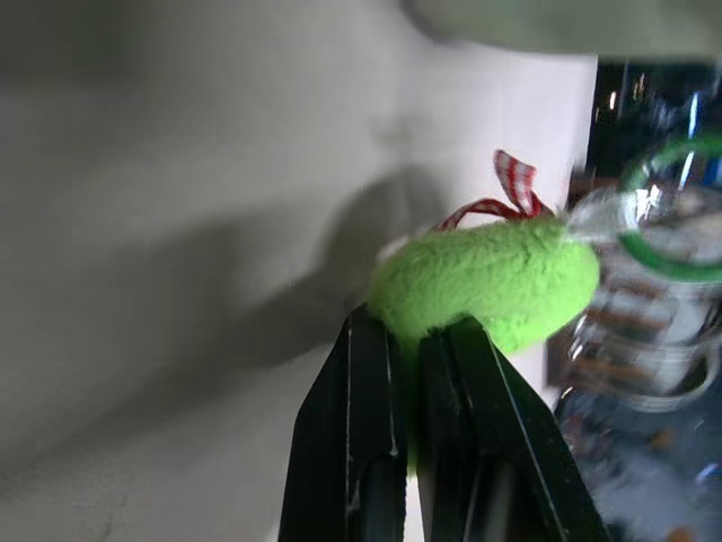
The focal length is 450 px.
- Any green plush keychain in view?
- yes
